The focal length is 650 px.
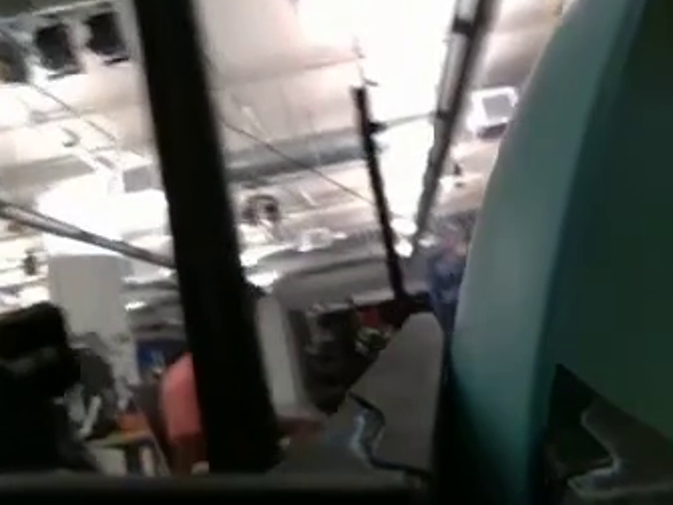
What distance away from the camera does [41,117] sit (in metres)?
3.995

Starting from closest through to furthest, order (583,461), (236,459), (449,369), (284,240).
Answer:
(583,461), (449,369), (236,459), (284,240)

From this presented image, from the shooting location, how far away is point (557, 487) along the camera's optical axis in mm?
60

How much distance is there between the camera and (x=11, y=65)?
3533mm

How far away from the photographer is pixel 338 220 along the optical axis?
14.010 ft

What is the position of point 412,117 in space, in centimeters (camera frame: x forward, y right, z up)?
(419.8, 49.6, 86.9)

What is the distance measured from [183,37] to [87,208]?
447.6 cm

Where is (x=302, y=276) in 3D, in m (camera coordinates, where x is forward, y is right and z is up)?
(4.028, -0.202, -0.146)

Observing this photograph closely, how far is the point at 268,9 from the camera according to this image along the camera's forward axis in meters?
3.126

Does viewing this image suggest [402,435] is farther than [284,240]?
No

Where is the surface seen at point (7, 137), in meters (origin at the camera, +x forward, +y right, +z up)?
(4.099, -1.991, 0.696)

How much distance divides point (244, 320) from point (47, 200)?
4.612m

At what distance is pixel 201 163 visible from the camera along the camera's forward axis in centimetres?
35.3

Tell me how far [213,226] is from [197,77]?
0.080 meters

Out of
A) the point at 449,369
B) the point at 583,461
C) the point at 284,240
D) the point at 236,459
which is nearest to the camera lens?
the point at 583,461

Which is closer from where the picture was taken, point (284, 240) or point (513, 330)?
point (513, 330)

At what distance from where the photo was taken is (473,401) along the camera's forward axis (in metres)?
0.079

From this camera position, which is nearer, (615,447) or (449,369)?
(615,447)

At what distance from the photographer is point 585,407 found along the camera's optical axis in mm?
71

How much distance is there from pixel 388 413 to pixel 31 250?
196.30 inches

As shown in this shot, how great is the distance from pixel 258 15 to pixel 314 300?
66.31 inches

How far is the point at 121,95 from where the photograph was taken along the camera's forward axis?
12.713 feet

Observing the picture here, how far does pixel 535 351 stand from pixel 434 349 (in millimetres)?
21
